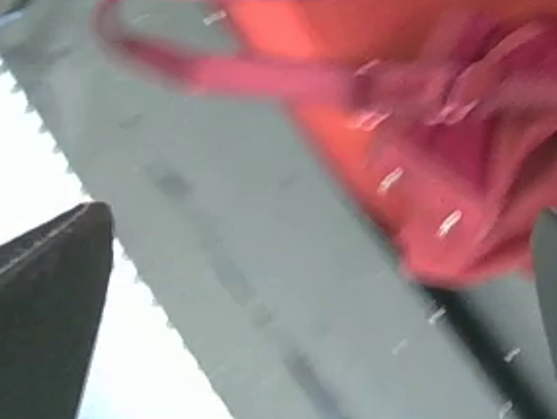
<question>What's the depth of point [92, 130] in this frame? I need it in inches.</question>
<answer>12 in.</answer>
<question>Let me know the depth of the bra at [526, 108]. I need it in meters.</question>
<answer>0.17 m.</answer>
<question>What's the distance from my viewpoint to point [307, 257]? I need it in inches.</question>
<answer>11 in.</answer>
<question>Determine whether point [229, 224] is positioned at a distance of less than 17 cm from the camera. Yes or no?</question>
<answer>No.</answer>
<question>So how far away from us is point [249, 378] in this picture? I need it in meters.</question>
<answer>0.31 m.</answer>
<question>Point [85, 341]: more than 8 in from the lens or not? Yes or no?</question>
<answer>No.</answer>
